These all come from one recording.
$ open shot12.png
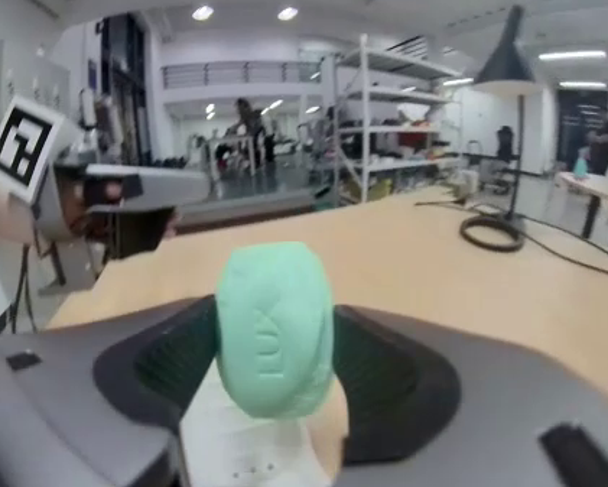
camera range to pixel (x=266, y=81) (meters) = 6.77
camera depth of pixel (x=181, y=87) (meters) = 5.66
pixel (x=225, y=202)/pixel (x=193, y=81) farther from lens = pixel (x=193, y=81)
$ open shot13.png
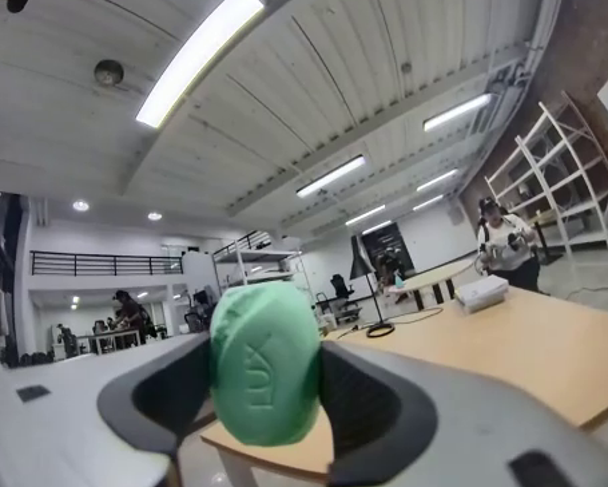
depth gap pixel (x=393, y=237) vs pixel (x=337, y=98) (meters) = 4.25
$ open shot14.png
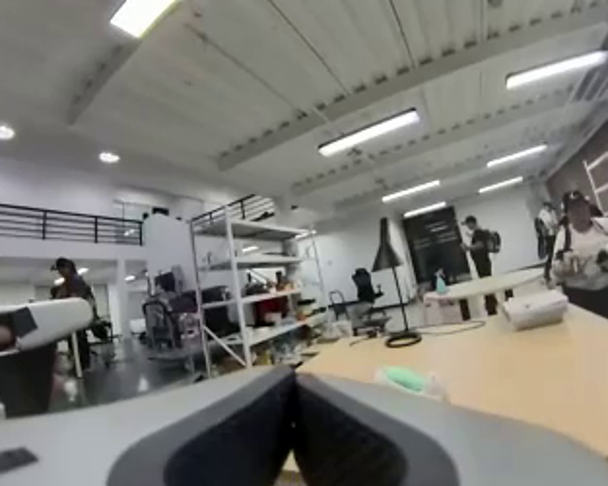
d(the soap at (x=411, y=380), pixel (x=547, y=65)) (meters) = 3.48
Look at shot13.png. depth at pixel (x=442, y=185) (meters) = 5.49
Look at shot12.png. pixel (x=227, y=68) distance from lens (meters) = 5.95
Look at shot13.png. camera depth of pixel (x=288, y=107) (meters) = 2.04
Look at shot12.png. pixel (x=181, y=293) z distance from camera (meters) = 0.34
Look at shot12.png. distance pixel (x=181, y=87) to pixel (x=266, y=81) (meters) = 3.29
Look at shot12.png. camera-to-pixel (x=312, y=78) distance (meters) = 7.35
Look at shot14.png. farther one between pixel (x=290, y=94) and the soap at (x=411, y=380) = pixel (x=290, y=94)
